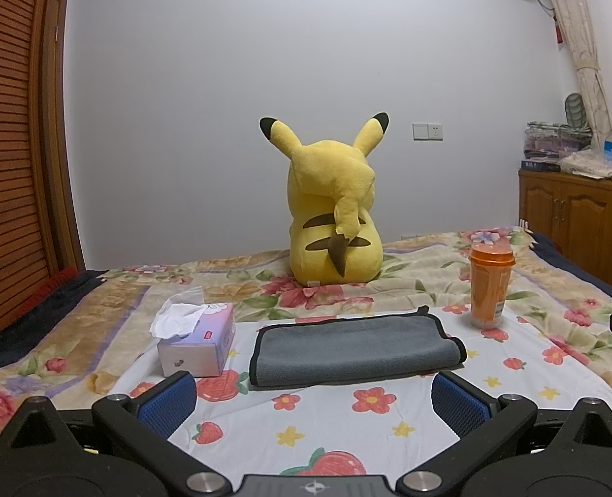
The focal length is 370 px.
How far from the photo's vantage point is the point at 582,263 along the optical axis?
1376 mm

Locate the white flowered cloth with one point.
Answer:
(338, 421)

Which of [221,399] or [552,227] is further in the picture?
[552,227]

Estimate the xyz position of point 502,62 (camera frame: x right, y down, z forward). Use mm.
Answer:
(1108, -1112, 1700)

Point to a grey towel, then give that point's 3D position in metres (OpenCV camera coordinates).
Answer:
(353, 350), at (0.067, 0.144, 0.502)

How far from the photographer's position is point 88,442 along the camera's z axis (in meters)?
0.079

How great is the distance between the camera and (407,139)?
1.806 metres

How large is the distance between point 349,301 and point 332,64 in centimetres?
141.0

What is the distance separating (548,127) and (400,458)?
6.298ft

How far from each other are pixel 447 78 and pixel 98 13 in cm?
198.5

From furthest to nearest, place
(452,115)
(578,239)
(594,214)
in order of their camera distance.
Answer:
(452,115), (578,239), (594,214)

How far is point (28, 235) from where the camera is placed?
2.446 feet

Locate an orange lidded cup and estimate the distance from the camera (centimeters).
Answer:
(489, 289), 54.2 centimeters

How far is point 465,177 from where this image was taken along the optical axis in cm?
186.3

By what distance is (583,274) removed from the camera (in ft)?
2.710

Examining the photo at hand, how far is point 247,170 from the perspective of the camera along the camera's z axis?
5.913 feet

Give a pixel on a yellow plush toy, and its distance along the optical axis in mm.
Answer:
(336,225), 852 mm

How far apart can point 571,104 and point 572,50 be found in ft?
1.272

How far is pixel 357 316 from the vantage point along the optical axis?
701mm

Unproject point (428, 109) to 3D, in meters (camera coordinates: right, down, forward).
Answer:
(0.634, -0.750, 1.771)

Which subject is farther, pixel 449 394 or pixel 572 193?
pixel 572 193

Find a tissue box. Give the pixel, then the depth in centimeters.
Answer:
[200,338], 48.2 centimeters
